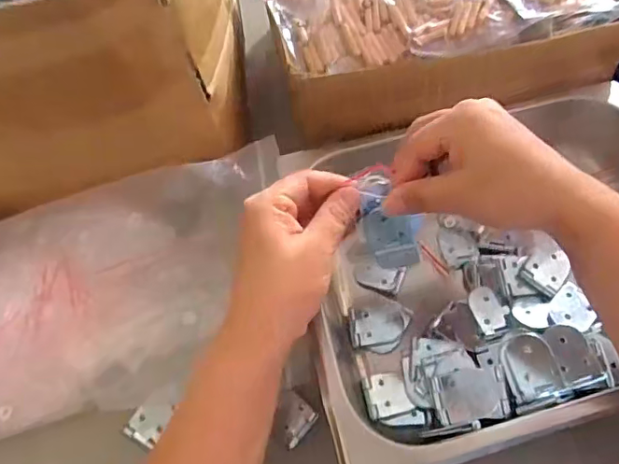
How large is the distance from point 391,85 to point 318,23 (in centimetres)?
8.0

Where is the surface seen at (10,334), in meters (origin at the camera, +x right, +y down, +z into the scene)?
(-0.223, 0.076, 0.432)

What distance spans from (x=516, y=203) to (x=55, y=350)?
364 millimetres

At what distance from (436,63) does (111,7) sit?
0.796 feet

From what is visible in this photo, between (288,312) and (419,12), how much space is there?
0.268 m

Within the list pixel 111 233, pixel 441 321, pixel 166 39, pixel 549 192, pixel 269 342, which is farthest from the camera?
pixel 111 233

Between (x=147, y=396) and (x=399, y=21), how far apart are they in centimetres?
35.5

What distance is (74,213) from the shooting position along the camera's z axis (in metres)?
0.448

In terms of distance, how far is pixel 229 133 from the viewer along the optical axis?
18.35 inches

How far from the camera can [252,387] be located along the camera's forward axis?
1.062 feet

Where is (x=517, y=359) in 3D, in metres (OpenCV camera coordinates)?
(0.146, 0.089, 0.364)

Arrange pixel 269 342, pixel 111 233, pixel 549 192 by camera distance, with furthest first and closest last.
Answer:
1. pixel 111 233
2. pixel 269 342
3. pixel 549 192

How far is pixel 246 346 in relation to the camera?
32.3cm

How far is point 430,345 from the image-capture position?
39.9cm

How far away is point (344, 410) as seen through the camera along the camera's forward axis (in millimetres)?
342

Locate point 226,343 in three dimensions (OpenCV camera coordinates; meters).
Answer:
(-0.048, 0.065, 0.326)

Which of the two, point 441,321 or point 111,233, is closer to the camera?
point 441,321

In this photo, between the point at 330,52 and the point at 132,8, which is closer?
the point at 132,8

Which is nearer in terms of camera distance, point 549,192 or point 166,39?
point 549,192

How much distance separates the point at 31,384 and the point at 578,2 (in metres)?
0.540

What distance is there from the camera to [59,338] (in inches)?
17.48

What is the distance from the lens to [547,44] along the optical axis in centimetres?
41.7

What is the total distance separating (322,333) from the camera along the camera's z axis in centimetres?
36.7
